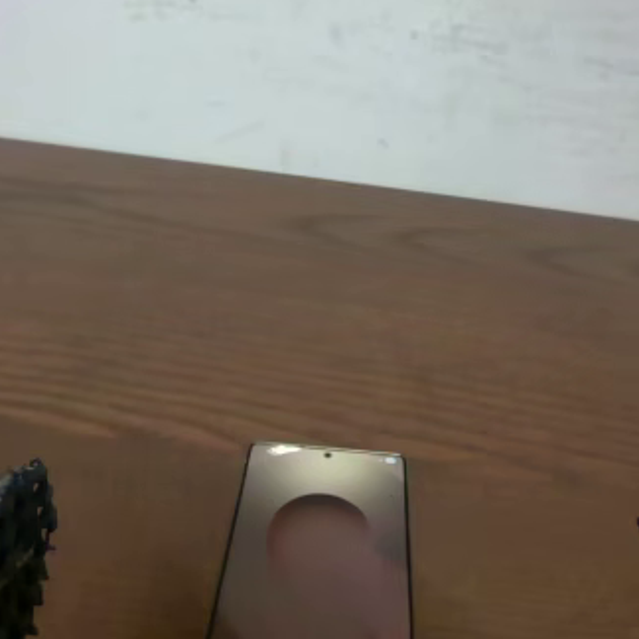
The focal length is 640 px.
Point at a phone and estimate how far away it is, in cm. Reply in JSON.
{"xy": [314, 570], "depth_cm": 26.9}
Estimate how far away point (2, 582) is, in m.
0.081
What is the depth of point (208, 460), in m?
0.312
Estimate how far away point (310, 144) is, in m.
0.605
